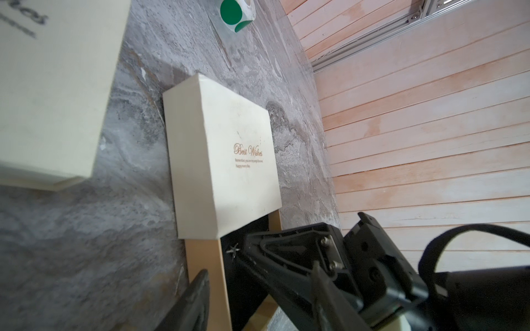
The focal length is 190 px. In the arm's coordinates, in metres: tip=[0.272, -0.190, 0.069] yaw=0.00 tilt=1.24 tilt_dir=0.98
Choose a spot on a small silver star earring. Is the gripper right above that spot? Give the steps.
Small silver star earring: at (233, 250)
Going straight down, the gripper lands at: (225, 273)
Offset right in the picture ≈ 0.020 m
Offset up in the picture ≈ 0.012 m
Picture right, in the arm's axes = (cos(yaw), sin(yaw)) = (cos(0.00), sin(0.00)) = (1.000, 0.000)
Picture up, in the arm's axes = (-sin(yaw), cos(yaw)) = (0.000, 1.000)
Move = offset right × picture right + offset up × picture up = 0.020 × (1.000, 0.000) + 0.012 × (0.000, 1.000) = (0.020, 0.012) m
New position = tip + move = (0.272, -0.190) + (0.020, 0.012) = (0.292, -0.178) m
Length of the move = √(0.020² + 0.012²) = 0.023 m
Lined up (within 0.02 m)? 0.023 ≥ 0.02, so no
